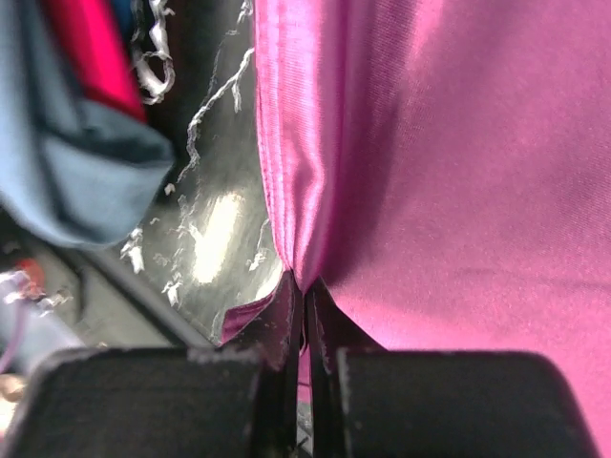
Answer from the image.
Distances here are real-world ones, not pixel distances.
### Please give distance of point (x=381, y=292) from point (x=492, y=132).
Approximately 73 mm.

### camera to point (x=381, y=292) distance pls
Approximately 152 mm.

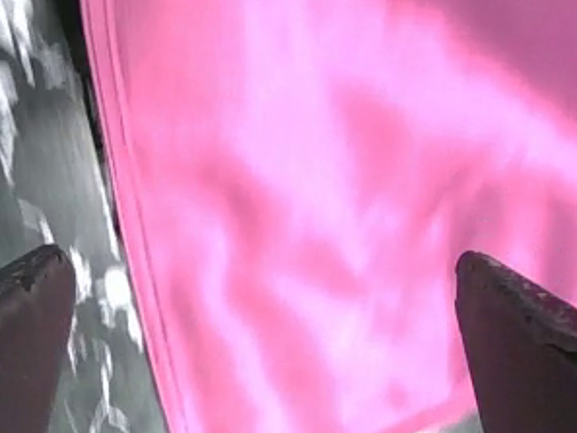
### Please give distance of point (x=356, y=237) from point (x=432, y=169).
Approximately 34 mm.

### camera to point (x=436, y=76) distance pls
Approximately 238 mm.

